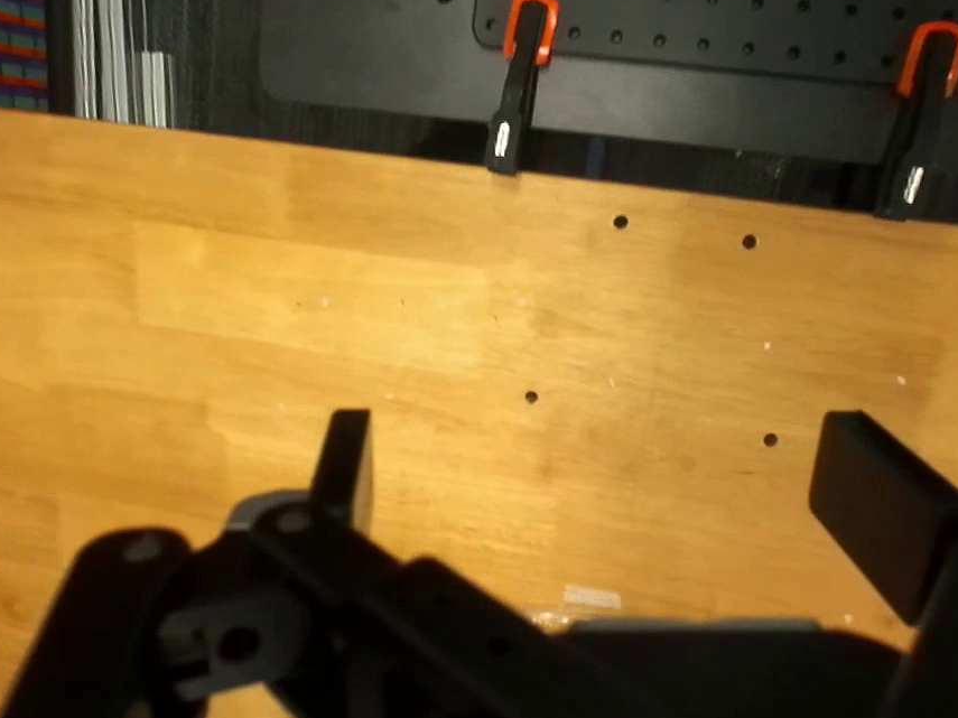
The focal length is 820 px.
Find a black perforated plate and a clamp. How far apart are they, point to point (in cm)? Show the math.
Black perforated plate: at (821, 27), depth ~ 46.8 cm
Clamp: at (940, 38), depth ~ 44.7 cm
Offset in the image plane ~ 5.7 cm
Depth offset = 46.8 - 44.7 = 2.1 cm
Straight-line distance = sqrt(offset in the image plane**2 + depth offset**2) = sqrt(5.7**2 + 2.1**2) = 6.1 cm
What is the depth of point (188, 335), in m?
0.629
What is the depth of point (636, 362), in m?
0.552
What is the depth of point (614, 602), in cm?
59.1
